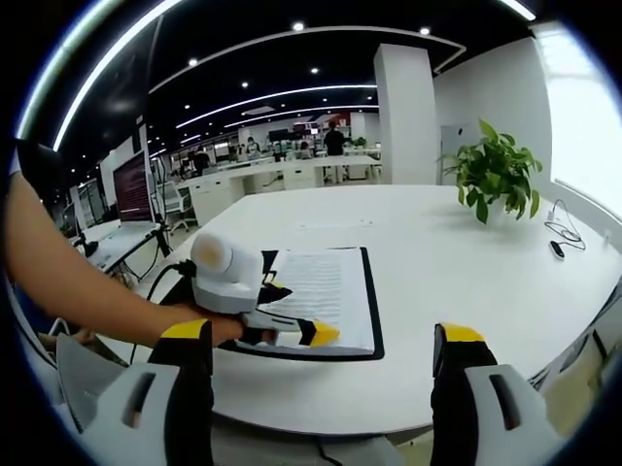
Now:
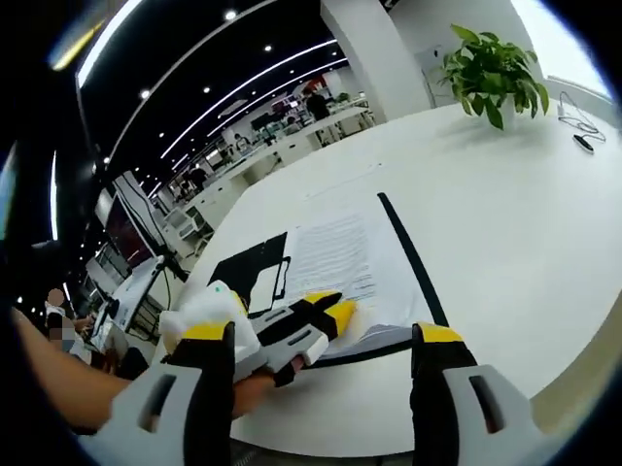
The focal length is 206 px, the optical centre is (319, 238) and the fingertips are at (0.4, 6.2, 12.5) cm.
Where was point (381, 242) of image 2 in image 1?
[352, 284]
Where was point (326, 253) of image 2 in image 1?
[305, 276]
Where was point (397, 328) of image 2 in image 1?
[353, 348]
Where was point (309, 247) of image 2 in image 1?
[293, 268]
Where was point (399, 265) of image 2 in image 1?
[361, 307]
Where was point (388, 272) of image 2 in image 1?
[352, 308]
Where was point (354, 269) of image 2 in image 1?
[325, 295]
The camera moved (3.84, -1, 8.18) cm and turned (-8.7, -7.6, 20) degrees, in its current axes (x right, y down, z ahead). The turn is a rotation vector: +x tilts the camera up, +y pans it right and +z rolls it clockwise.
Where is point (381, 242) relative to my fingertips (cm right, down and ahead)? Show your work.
Match in image 1: (352, 284)
Lens distortion: small
With the camera's turn undone = (352, 284) rotated by (8.7, 7.6, -20) degrees = (388, 235)
Parallax in x = 388 − 381 = 7 px, too small to triangulate
Depth by eye ≈ 29.8 cm
Right of the camera ≈ 9.3 cm
Down from the camera ≈ 0.6 cm
From the fingertips = (right, down, depth) − fingertips = (9.3, 0.6, 29.8) − (0.4, 6.2, 12.5) = (8.9, -5.6, 17.3) cm
Would the fingertips close on that exact spot? no
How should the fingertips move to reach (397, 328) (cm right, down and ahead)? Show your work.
Match in image 1: (353, 348)
Lens distortion: noticeable, but triangulation still works here
With the camera's turn undone = (353, 348) rotated by (8.7, 7.6, -20) degrees = (408, 293)
Parallax in y = 293 − 328 = -35 px
Pixels from centre = 293 − 238 = 55 px
Depth = (focal length × move down − pixels from centre × move ahead) ÷ parallax = (206 × (-1) − 55 × 8.18) ÷ (-35) = (-206 − 449.9) ÷ (-35) = -655.9 ÷ (-35) = 18.7 cm
Right of the camera ≈ 8.0 cm
Down from the camera ≈ 9.4 cm
From the fingertips = (right, down, depth) − fingertips = (8.0, 9.4, 18.7) − (0.4, 6.2, 12.5) = (7.6, 3.2, 6.2) cm
Would the fingertips close on that exact spot? no
